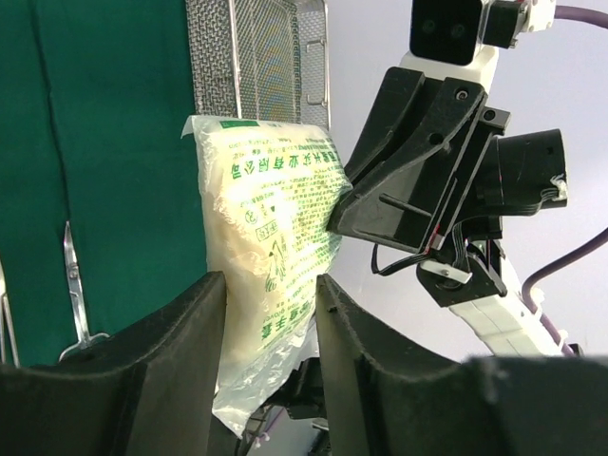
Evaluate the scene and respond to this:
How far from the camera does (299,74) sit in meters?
0.778

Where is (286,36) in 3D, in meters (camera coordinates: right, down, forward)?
(-0.032, -0.340, 0.732)

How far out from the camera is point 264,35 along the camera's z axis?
66.1 centimetres

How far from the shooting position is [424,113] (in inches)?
9.66

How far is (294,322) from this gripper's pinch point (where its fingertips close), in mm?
29

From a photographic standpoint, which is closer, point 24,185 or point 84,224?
point 24,185

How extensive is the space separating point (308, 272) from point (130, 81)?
0.335 m

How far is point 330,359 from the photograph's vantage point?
3.78 inches

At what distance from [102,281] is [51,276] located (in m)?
0.053

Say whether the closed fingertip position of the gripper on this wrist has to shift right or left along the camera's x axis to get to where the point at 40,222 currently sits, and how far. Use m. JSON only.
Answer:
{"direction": "left", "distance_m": 0.199}

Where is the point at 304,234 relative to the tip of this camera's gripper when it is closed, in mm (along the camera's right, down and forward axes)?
(13, -16, 18)

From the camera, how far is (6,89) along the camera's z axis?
289 mm

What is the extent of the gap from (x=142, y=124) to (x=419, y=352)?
41.4 cm

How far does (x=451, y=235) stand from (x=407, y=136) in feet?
0.393

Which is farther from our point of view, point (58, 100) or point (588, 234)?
point (588, 234)

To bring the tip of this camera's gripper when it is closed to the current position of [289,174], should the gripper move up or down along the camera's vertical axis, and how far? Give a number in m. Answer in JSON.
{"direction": "up", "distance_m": 0.039}

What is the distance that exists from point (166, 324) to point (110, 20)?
1.276 feet

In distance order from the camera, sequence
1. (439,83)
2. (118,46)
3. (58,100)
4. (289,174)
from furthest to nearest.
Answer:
1. (118,46)
2. (58,100)
3. (439,83)
4. (289,174)

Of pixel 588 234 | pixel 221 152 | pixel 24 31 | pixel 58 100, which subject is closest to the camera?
pixel 221 152

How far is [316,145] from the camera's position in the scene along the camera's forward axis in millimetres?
176

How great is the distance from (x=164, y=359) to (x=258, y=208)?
7.7cm

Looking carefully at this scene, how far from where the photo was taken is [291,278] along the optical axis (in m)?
0.158

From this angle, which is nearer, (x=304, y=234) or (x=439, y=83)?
(x=304, y=234)

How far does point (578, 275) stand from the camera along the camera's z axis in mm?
754

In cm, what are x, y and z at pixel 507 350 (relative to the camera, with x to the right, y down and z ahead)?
(19.8, 11.9, 40.6)

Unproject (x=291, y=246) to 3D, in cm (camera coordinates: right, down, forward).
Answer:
(-0.5, 0.7, 15.8)

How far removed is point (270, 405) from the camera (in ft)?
2.173
